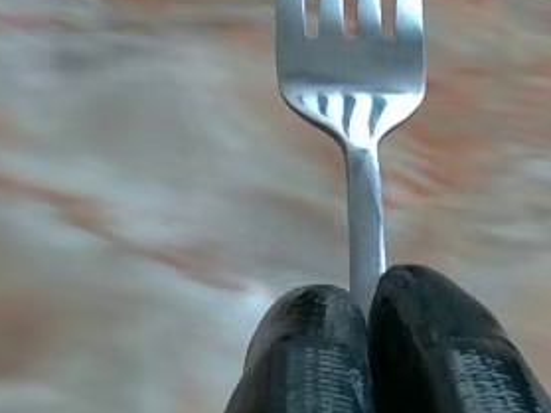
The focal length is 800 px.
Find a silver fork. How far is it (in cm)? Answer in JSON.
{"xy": [356, 87], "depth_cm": 13.3}
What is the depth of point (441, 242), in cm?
34.3
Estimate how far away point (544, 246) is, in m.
0.351
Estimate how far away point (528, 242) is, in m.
0.352
